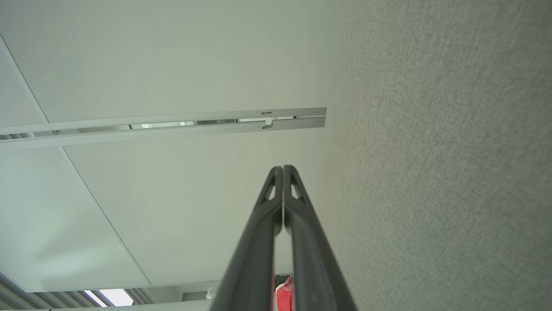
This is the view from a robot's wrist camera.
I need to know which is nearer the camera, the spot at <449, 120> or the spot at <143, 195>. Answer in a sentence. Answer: Between the spot at <449, 120> and the spot at <143, 195>, the lens is nearest to the spot at <449, 120>.
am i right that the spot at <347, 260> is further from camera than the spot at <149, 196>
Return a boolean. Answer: False
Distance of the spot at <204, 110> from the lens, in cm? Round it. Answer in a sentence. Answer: The z-distance from the camera to the spot at <204, 110> is 74 cm.
